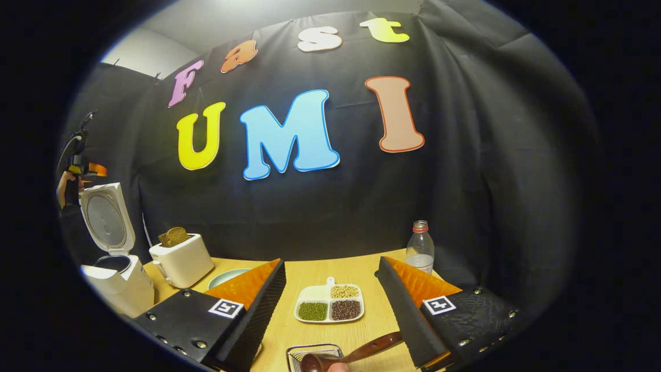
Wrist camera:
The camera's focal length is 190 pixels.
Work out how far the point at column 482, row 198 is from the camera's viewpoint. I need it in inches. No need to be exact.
18 in.
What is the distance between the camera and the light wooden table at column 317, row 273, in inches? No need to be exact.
21 in.
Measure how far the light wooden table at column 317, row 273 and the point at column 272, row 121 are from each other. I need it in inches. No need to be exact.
23 in.
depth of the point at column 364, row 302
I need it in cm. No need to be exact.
36 cm.
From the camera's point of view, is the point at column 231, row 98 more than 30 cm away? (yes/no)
Yes.
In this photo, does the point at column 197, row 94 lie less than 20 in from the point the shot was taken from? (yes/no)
No.
